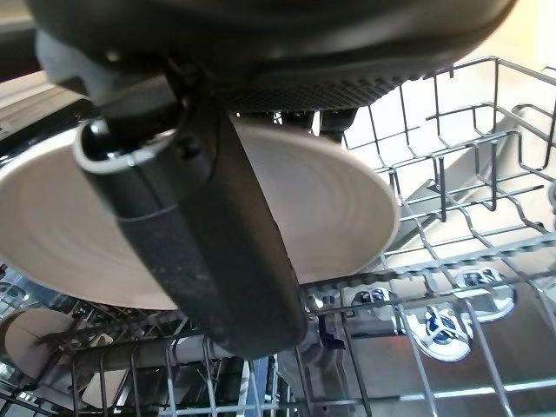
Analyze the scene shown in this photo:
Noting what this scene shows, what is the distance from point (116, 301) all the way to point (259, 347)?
0.18 meters

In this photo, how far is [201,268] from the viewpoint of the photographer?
2.52 inches

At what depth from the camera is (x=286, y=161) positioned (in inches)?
4.33

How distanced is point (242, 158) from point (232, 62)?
20 mm

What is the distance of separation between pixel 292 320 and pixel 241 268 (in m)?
0.03

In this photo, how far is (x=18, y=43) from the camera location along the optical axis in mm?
153

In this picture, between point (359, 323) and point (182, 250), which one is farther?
point (359, 323)

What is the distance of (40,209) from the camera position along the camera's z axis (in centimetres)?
12.9

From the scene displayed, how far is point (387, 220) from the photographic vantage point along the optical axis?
141 millimetres

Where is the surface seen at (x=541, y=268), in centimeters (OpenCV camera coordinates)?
(16.0, 3.2, 16.0)

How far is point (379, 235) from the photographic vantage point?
152 mm

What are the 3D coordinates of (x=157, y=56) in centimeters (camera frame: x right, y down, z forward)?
(-2.2, -2.9, 4.8)

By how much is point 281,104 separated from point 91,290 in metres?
0.21

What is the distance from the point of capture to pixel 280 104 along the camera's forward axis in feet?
0.24

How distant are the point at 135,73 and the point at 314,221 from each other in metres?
0.12

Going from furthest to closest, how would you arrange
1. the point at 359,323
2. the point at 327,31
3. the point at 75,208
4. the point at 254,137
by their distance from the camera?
the point at 359,323
the point at 75,208
the point at 254,137
the point at 327,31

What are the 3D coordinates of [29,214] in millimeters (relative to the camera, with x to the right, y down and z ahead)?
(-123, -1, 129)

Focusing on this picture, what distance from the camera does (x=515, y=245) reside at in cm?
16.8

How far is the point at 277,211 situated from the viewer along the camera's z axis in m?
0.14

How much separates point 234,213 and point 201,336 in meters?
0.18

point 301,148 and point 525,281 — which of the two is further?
point 525,281

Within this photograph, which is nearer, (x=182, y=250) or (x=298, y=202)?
(x=182, y=250)

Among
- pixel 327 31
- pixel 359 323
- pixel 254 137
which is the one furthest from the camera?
pixel 359 323
